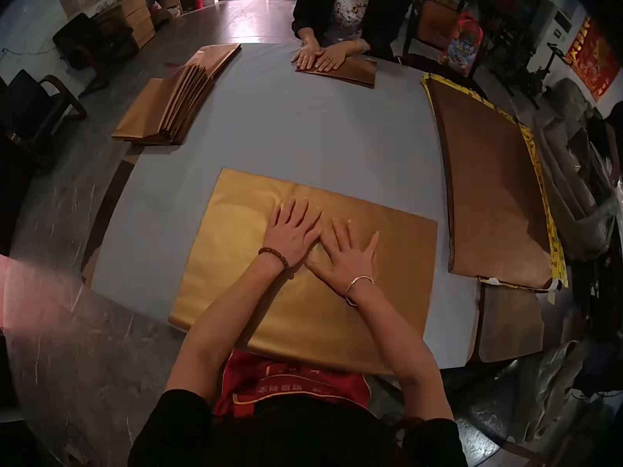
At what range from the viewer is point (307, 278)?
17.56 inches

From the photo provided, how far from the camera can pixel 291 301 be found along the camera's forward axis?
432 mm

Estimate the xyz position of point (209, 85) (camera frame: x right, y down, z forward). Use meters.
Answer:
(-0.290, -0.436, 0.558)

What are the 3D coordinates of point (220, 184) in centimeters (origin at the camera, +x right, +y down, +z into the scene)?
(-19.5, -10.7, 48.4)

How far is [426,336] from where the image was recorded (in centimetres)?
42.7

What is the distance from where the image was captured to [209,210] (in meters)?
0.46

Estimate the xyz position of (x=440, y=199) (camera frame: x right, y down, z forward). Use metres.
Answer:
(0.316, -0.081, 0.521)

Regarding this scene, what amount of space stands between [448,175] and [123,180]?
85.1 centimetres

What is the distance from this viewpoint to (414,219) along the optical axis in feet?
1.65

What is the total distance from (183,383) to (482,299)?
0.62 metres

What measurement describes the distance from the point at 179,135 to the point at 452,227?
2.289 feet

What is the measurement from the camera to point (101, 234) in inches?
16.38

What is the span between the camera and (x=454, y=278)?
461 millimetres

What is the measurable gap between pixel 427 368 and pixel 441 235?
0.31 metres

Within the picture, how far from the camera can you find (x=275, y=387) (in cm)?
40.8

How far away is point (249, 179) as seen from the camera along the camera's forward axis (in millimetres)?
492

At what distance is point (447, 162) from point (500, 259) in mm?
291

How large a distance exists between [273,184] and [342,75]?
1.471 ft
